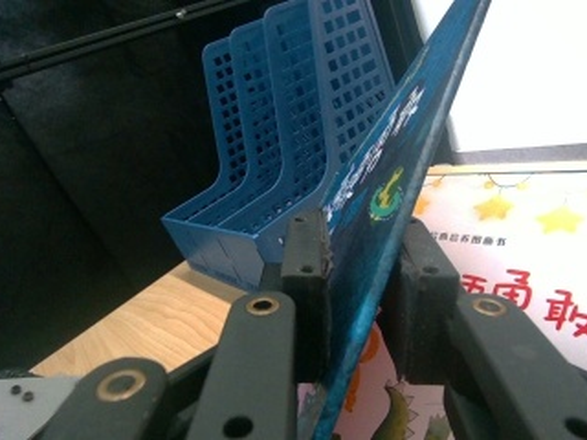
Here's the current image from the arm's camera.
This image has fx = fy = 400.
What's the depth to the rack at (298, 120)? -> around 492mm
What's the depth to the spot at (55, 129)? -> around 1160mm
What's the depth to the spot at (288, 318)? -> around 70mm
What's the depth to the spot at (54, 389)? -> around 221mm
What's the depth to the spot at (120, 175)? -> around 1266mm
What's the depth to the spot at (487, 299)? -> around 73mm
